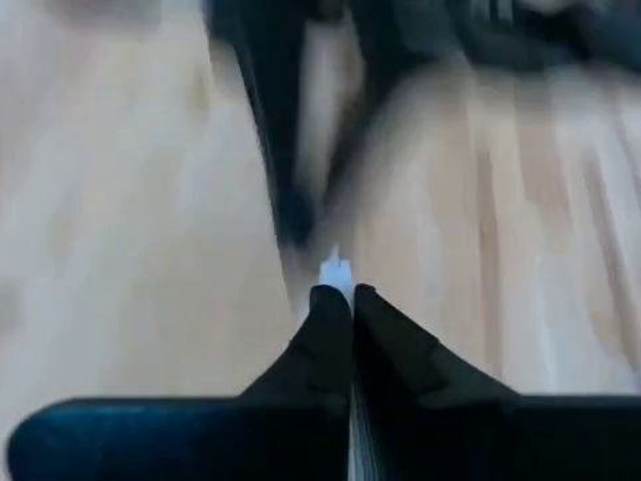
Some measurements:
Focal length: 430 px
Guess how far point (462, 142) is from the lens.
0.364 metres

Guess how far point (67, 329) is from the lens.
0.214 metres

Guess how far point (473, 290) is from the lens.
0.296 metres

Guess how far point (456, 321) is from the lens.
0.281 metres

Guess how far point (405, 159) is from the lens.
0.337 metres

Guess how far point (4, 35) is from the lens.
0.288 metres

